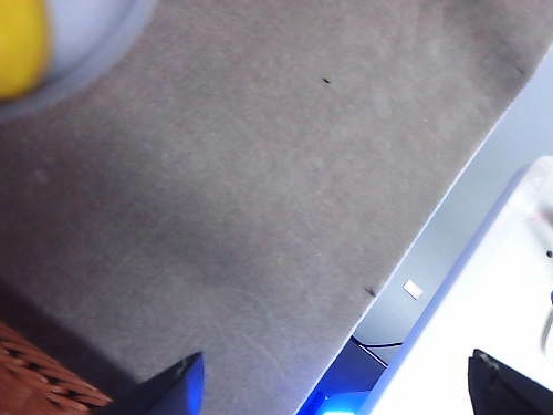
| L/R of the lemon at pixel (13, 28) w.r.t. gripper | left |
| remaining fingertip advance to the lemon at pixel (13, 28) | 0.135 meters |
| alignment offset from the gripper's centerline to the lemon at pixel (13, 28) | left 0.146 meters, then up 0.093 meters |
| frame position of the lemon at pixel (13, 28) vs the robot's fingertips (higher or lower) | higher |
